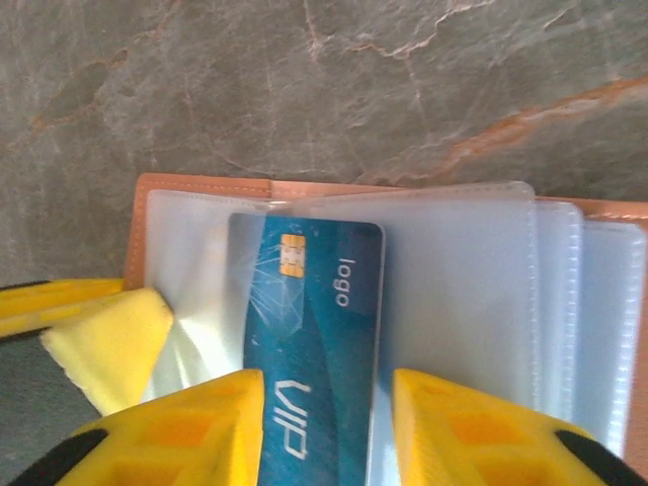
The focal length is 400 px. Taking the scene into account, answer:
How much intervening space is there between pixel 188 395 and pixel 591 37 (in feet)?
0.35

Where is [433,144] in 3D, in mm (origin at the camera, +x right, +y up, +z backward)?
(26, 23, -97)

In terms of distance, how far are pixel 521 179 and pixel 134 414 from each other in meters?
0.09

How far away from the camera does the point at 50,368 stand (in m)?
0.10

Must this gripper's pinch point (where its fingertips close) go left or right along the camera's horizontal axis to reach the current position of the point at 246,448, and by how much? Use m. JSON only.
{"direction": "left", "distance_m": 0.017}

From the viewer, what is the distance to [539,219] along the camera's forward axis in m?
0.07

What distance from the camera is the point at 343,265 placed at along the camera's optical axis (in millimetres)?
93

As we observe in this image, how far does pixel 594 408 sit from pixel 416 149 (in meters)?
0.07

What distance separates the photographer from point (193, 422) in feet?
0.23

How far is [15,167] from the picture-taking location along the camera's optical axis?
0.634 ft

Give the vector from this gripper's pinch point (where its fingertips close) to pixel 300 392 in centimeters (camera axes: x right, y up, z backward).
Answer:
(-0.8, -0.4, -0.8)

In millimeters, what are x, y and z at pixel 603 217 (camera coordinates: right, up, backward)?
(56, 5, -80)

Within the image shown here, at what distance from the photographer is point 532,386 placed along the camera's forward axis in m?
0.08

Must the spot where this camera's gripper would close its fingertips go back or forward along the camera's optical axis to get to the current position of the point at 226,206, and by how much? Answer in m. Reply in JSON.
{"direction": "forward", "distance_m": 0.029}

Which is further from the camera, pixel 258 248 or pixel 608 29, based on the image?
pixel 258 248

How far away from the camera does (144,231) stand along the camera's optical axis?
14.6 centimetres

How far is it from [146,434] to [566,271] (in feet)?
0.27

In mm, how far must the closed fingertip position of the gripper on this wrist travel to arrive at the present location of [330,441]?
15

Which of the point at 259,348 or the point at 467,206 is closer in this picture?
the point at 467,206

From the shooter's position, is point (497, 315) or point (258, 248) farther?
point (258, 248)

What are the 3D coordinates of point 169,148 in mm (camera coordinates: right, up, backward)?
(-56, 33, -140)

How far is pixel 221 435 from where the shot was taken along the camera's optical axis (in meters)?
0.06

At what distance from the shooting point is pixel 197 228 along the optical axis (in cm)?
12.6

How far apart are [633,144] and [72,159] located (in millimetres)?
195

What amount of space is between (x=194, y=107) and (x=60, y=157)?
84 mm
